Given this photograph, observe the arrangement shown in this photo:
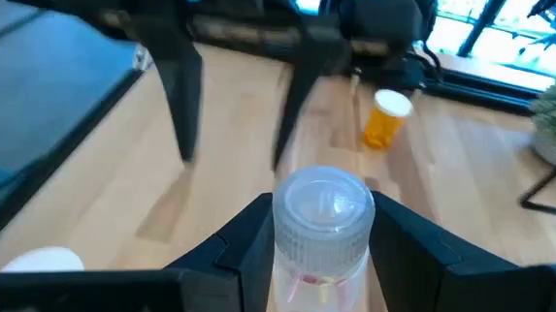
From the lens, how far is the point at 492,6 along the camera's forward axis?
2.007 meters

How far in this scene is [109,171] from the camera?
0.328 meters

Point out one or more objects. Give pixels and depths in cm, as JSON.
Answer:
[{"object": "pink bottle", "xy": [321, 238], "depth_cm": 9.1}]

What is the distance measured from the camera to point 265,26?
0.546ft

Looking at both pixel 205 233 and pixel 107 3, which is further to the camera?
pixel 205 233

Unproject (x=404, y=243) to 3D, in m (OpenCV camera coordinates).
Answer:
(0.030, 0.021, 0.072)

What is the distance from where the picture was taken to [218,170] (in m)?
0.348

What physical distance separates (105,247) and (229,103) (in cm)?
23.3

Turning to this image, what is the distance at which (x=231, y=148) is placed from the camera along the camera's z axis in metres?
0.373

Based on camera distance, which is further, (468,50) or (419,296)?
(468,50)

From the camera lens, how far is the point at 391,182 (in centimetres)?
37.1

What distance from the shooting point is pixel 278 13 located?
0.165 metres

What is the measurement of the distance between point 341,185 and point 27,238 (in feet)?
0.950

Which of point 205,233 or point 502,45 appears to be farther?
point 502,45

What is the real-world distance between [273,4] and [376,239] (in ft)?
0.429

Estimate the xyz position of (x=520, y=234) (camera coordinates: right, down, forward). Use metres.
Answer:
(0.276, 0.089, 0.342)

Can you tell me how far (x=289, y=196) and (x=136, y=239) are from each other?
23.0 centimetres

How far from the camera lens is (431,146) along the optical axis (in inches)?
16.83
